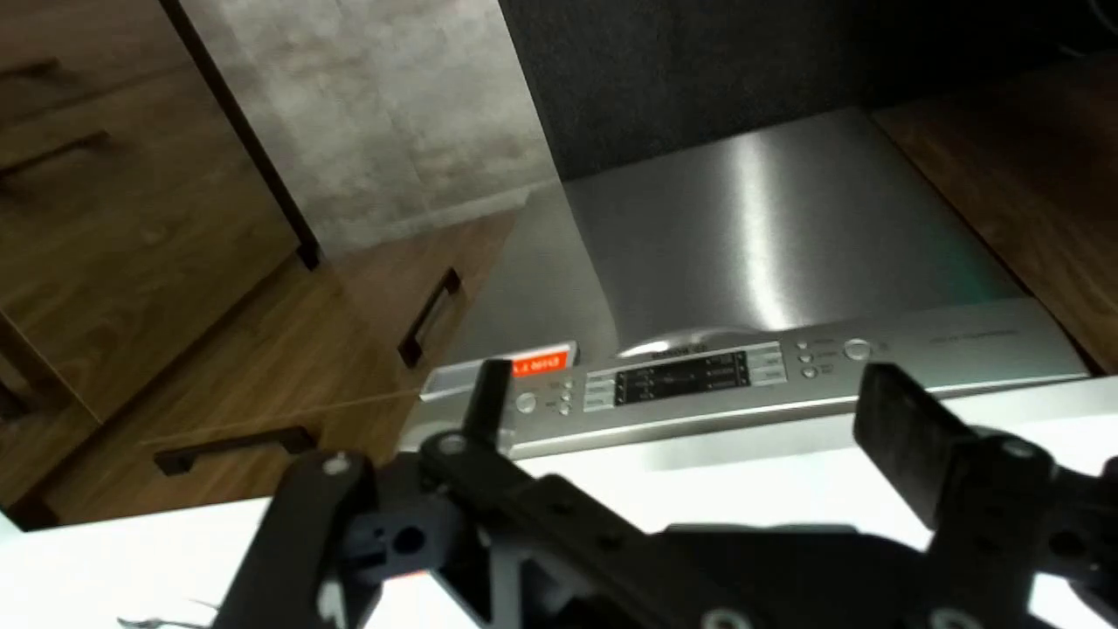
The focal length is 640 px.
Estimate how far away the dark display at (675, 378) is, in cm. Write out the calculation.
Real span ≈ 11.9 cm
Endpoints: (615, 388), (747, 367)
Apparent span = √((747 − 615)² + (388 − 367)²) = 134 px
Depth = focal length × real span ÷ apparent span = 640 × 11.9 ÷ 134 = 56.8 cm
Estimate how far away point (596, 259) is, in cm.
87.2
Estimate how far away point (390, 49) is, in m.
1.242
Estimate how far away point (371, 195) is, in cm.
142.2
